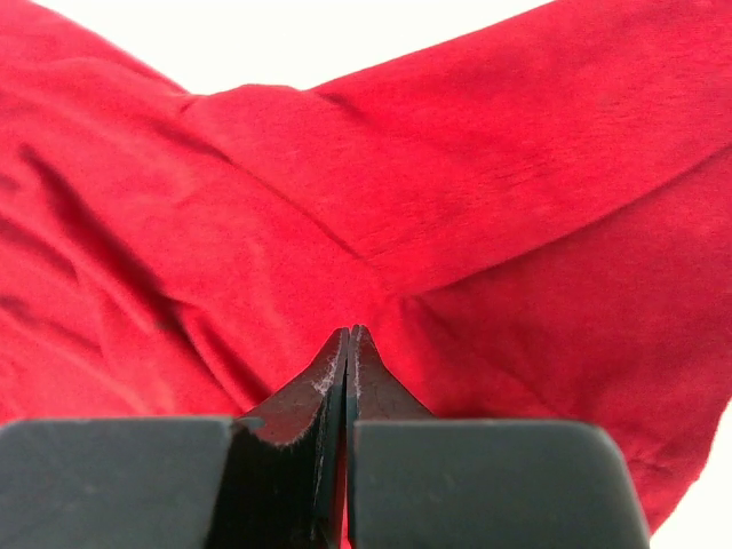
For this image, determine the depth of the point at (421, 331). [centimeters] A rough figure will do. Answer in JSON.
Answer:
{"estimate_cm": 17}
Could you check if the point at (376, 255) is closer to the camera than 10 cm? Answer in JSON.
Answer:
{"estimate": false}
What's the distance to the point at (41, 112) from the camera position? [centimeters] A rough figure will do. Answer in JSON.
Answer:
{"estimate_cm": 23}
